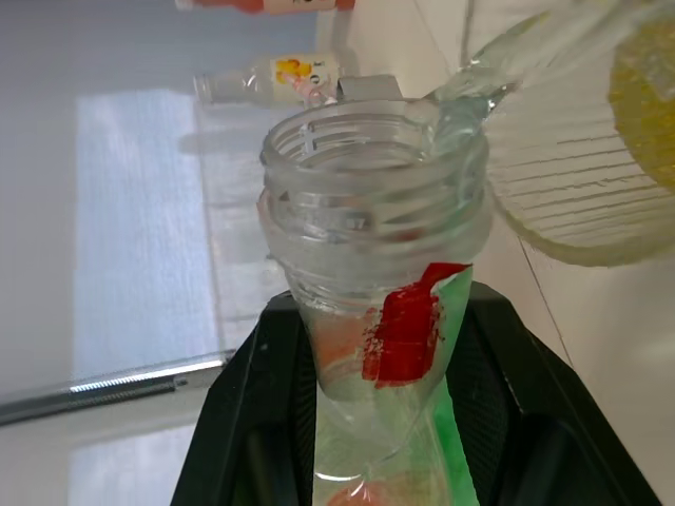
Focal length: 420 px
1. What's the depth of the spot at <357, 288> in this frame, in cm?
Measured from the camera, the spot at <357, 288> is 6.2 cm away.
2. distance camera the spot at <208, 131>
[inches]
The distance between the lens and the spot at <208, 131> is 35.1 in.
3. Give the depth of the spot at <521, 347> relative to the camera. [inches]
In camera coordinates, the spot at <521, 347> has a depth of 2.5 in.
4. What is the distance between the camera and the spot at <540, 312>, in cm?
The camera sees the spot at <540, 312> at a depth of 22.9 cm.
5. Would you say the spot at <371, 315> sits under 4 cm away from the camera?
No.
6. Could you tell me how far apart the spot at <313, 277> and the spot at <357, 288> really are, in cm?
A straight line from the spot at <313, 277> to the spot at <357, 288> would be 0.7 cm long.
